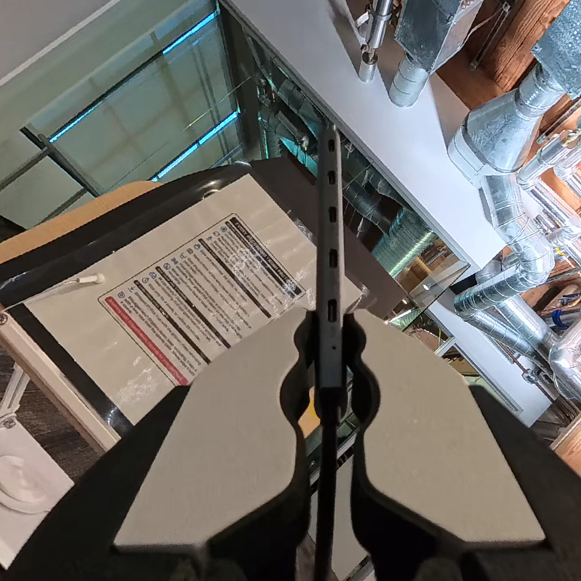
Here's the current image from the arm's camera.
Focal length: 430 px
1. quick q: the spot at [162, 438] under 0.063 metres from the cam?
no
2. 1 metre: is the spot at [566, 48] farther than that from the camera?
yes
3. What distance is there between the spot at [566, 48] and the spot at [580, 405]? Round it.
2.5 metres
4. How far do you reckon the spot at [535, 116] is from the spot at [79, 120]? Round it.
3.8 metres
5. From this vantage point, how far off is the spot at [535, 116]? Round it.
2.3 metres
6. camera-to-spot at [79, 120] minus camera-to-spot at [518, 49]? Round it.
1.5 metres
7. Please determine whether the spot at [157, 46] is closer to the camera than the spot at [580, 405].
no
